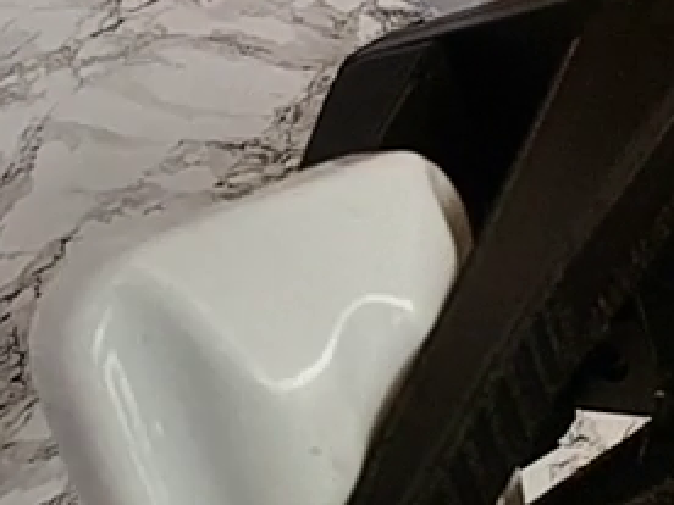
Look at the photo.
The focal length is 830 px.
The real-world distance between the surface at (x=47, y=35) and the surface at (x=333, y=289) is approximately 43 cm.
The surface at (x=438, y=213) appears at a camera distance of 8 cm.
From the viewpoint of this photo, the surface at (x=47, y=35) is 45 cm away.
